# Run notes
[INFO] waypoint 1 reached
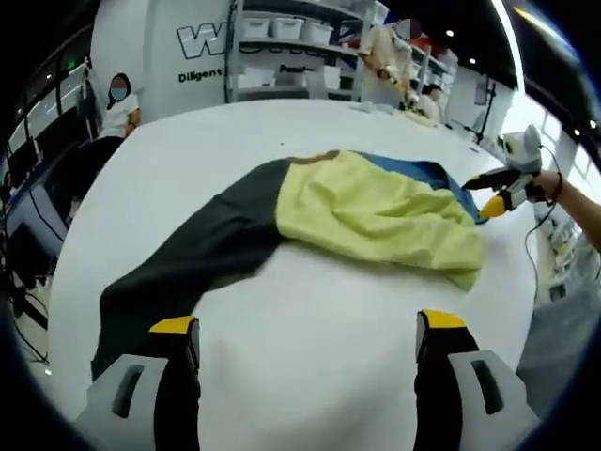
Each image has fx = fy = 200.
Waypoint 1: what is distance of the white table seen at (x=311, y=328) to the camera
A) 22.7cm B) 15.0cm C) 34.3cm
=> B
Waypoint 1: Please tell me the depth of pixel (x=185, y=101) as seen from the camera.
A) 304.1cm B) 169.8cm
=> B
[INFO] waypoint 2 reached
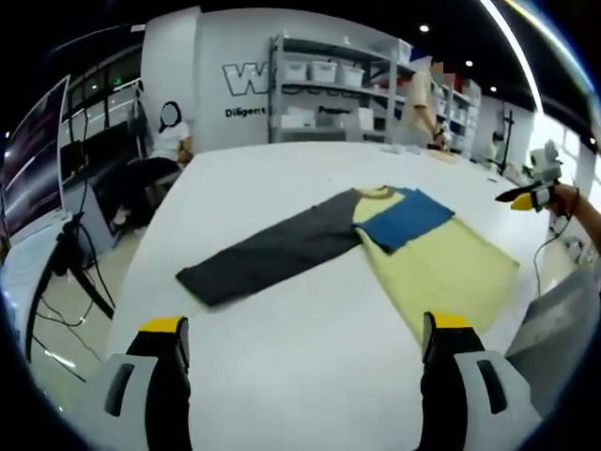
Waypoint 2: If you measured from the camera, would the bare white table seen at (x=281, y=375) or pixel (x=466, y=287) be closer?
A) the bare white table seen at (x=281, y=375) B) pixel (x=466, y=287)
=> A
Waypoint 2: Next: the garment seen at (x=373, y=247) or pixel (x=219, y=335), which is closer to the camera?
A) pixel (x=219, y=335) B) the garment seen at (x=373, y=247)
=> A
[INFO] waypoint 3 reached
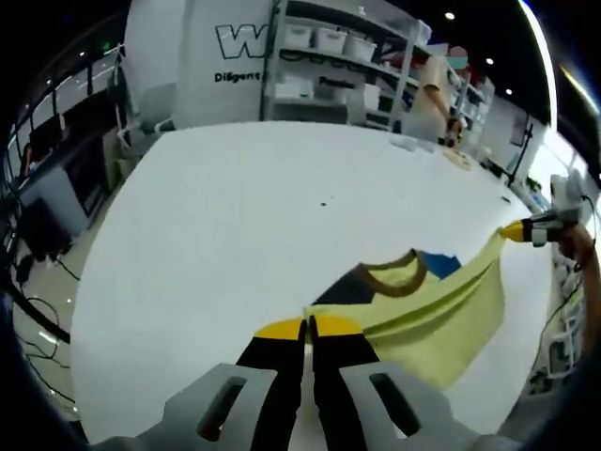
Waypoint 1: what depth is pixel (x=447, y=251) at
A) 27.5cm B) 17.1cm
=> B
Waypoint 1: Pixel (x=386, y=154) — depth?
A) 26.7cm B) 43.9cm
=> B
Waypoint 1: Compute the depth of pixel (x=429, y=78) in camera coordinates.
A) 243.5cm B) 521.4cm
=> A
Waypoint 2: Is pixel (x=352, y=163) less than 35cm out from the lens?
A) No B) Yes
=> A
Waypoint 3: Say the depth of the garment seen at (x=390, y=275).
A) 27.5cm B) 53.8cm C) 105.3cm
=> A
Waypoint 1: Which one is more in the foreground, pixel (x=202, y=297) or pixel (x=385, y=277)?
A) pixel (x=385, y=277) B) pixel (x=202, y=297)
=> B
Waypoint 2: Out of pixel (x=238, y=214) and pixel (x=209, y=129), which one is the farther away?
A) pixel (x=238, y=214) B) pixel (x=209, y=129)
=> B
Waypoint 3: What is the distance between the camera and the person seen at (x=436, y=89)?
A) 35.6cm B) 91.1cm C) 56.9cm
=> B
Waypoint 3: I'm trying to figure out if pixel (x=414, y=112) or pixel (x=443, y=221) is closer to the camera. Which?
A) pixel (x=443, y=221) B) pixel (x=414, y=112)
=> A
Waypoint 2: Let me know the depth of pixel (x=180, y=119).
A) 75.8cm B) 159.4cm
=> B
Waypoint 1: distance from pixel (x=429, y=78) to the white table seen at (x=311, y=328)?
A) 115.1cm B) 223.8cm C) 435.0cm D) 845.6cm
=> C
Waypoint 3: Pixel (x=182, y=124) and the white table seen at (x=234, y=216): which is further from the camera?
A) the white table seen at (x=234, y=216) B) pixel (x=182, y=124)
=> B
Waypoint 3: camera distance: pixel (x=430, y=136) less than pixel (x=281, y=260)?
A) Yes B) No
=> B
